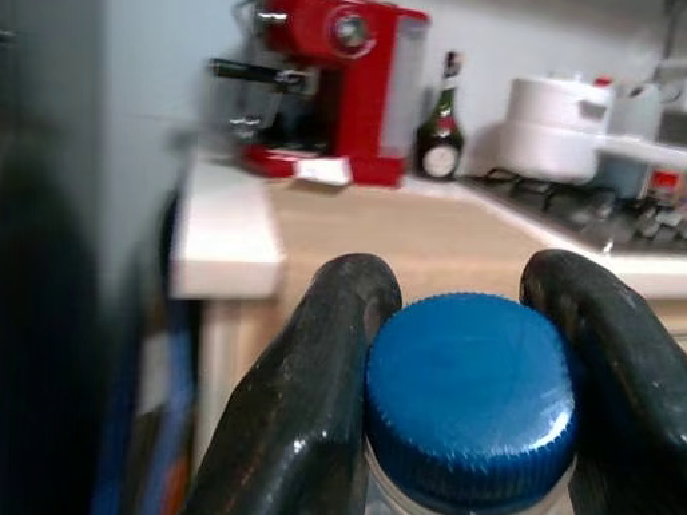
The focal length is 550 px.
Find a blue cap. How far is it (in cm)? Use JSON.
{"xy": [472, 420], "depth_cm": 6.5}
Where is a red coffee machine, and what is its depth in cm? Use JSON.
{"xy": [341, 39], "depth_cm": 76.4}
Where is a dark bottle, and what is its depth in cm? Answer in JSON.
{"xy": [440, 138], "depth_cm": 98.3}
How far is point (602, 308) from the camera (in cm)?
7.3
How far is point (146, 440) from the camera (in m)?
0.470
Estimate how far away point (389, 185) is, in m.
0.872
